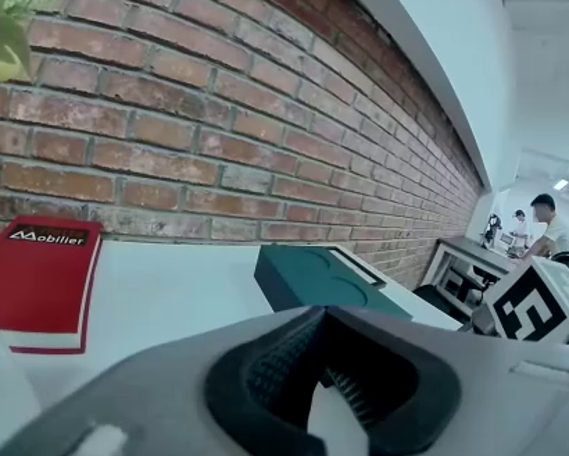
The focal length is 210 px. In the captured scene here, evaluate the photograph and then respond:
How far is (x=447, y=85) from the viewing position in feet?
1.643

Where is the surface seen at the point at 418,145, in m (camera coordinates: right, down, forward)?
(0.579, -0.359, 0.751)

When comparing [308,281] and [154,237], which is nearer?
[308,281]

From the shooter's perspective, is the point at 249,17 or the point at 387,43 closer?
the point at 249,17

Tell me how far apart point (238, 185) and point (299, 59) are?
31.9cm

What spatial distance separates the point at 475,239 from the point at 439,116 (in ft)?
7.176

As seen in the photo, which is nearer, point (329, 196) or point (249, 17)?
point (249, 17)

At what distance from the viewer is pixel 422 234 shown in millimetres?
1160

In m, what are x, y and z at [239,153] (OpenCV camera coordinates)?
(-0.098, -0.154, 0.424)

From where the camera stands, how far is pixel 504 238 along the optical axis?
247.9cm

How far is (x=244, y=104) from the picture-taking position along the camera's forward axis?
1.259ft

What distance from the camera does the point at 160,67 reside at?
28.3cm

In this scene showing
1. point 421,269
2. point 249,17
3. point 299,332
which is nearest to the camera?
point 299,332

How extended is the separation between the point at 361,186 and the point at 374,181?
0.069 m

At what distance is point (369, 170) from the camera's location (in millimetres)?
650

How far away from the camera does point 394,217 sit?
0.870m

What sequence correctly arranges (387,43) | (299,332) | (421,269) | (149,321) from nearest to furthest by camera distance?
(299,332) → (149,321) → (387,43) → (421,269)

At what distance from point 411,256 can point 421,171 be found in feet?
1.957

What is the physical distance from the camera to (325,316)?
103mm

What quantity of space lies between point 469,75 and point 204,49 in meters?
0.995

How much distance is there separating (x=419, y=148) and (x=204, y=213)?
89.4 cm

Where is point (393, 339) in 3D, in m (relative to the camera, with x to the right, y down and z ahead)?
(0.040, 0.044, 0.068)

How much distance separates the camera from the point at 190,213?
0.428m
